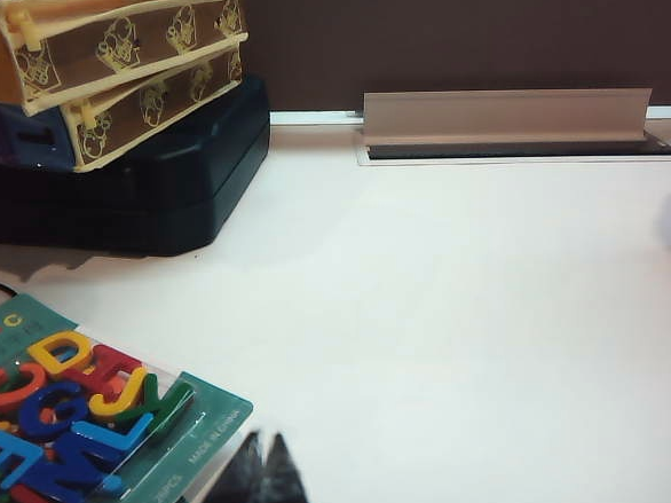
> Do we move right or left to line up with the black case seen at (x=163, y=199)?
left
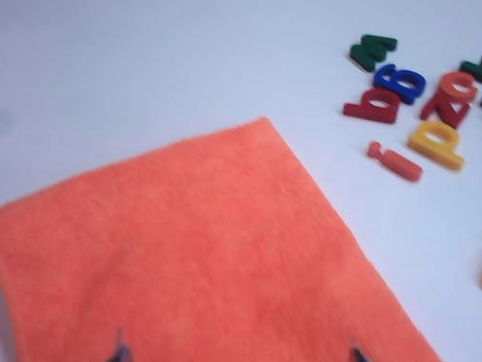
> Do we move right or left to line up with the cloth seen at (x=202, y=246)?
left
